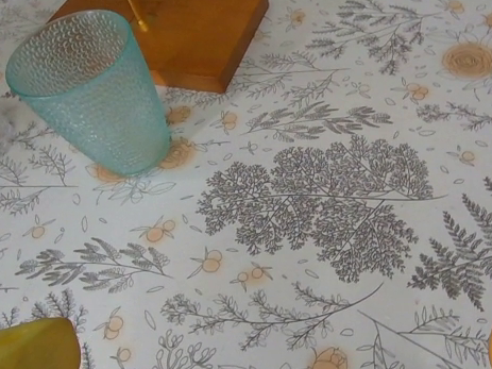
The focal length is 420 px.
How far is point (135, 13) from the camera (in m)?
0.378
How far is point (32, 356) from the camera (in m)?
0.078
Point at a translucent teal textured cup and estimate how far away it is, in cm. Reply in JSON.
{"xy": [96, 61], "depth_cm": 28.5}
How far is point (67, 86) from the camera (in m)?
0.282
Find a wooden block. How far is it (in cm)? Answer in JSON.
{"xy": [194, 44], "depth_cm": 35.9}
